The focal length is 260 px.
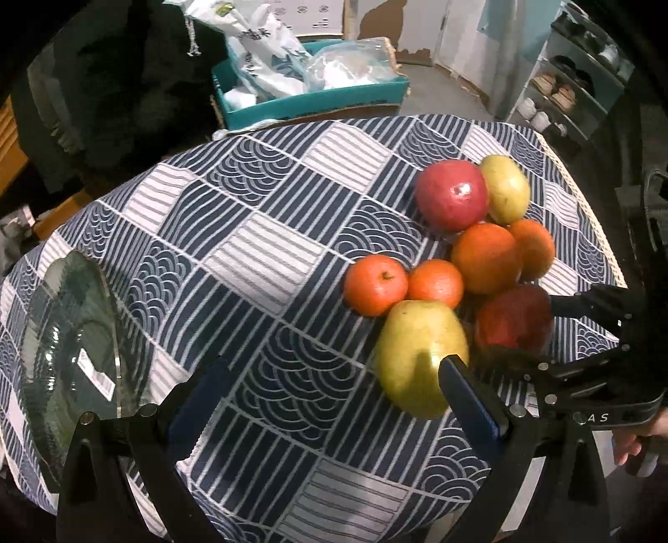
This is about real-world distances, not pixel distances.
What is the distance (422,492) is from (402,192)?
26.9 cm

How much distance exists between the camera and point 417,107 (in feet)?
3.067

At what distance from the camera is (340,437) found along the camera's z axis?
153mm

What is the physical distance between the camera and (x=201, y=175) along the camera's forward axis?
216 mm

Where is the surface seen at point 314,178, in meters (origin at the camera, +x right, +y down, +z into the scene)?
(-0.018, -0.102, 0.238)

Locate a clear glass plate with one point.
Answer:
[75,334]

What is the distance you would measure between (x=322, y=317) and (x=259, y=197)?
0.408ft

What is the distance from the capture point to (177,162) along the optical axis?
0.724 ft

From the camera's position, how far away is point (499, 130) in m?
0.285

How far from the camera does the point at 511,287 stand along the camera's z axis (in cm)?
16.3

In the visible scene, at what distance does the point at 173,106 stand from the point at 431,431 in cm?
66.6

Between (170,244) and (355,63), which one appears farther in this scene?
(355,63)

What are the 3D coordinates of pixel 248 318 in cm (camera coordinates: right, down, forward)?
(-6.1, 2.7, 17.7)

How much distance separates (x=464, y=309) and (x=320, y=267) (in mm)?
131

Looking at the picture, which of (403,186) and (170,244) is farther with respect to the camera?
(403,186)

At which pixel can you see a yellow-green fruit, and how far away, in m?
(422,355), 0.133 m

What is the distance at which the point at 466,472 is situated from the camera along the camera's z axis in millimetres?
130

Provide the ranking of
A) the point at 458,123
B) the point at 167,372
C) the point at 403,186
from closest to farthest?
the point at 167,372 → the point at 403,186 → the point at 458,123

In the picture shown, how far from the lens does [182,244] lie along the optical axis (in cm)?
18.4
